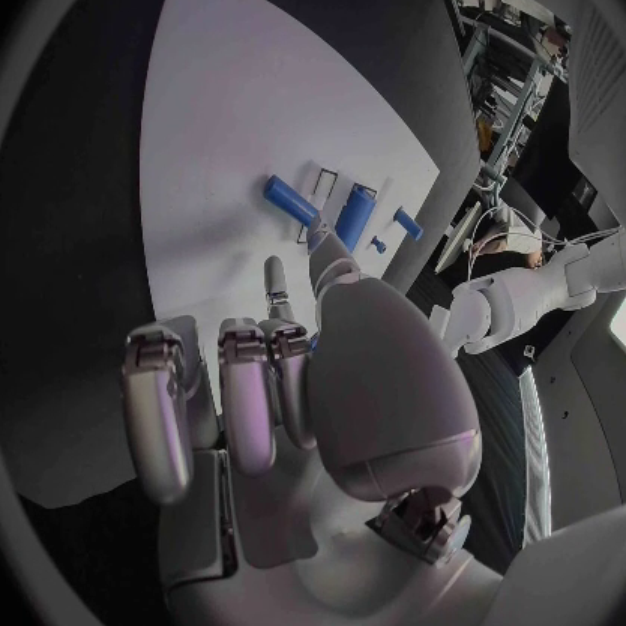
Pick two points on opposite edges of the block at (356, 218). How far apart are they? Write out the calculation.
Real size: about 2.6 cm
Edges: (341, 211), (367, 223)
Size in the image = sqrt((367 - 341)^2 + (223 - 211)^2) = 29 px
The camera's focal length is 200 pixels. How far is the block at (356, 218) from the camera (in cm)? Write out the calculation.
Distance from the camera = focal length * real size / size in the image = 200 * 2.6 / 29 = 17.9 cm
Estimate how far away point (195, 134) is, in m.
0.082
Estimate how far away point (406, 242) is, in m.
0.404
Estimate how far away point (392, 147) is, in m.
0.194
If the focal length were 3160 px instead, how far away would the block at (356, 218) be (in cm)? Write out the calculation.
Distance from the camera = focal length * real size / size in the image = 3160 * 2.6 / 29 = 283.3 cm
